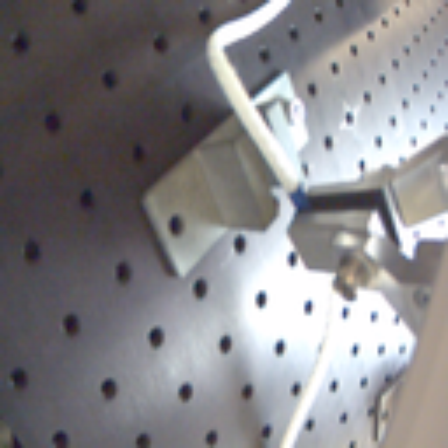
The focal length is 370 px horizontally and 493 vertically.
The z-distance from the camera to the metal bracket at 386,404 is 10 inches.
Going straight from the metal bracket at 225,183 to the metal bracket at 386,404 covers 8 inches.
